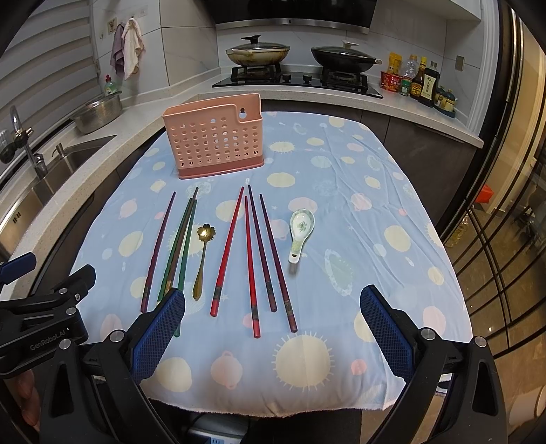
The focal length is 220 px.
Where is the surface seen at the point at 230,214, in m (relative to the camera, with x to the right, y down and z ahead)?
(-0.069, -0.012, 0.349)

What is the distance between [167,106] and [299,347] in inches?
33.16

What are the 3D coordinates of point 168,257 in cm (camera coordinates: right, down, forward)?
(-15.4, 5.2, 29.2)

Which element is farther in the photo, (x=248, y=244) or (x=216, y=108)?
(x=216, y=108)

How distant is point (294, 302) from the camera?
0.249 m

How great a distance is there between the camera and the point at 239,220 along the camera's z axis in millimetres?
341

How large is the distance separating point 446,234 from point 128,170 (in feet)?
5.016

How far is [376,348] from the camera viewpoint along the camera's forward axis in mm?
201

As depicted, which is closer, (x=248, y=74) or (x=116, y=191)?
(x=116, y=191)

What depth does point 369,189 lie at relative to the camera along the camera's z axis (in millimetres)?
396

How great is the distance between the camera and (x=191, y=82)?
0.879 m

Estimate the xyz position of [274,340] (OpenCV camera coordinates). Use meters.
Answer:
(0.002, 0.132, 0.217)

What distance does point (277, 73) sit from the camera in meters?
0.962

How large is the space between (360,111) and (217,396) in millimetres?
916

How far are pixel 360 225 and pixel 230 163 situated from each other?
0.273 m

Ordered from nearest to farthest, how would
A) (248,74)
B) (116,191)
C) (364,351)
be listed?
(364,351)
(116,191)
(248,74)

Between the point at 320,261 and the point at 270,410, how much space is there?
20.1cm

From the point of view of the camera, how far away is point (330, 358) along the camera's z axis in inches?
7.83

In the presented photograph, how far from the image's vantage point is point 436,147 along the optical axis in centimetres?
72.1

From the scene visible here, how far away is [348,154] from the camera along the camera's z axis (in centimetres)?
49.1

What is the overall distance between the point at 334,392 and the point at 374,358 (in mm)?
60

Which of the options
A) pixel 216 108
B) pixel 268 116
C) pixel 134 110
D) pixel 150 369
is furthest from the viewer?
pixel 134 110

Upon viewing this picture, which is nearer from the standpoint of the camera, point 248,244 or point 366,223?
point 248,244
